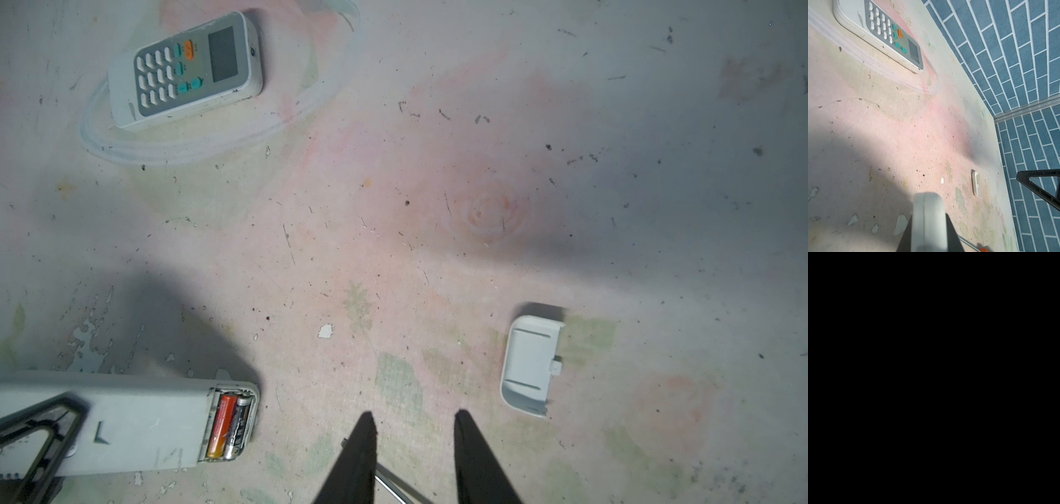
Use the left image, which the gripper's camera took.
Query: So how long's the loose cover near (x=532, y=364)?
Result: Approx. 57 mm.
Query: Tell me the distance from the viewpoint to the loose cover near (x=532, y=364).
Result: Approx. 181 mm.
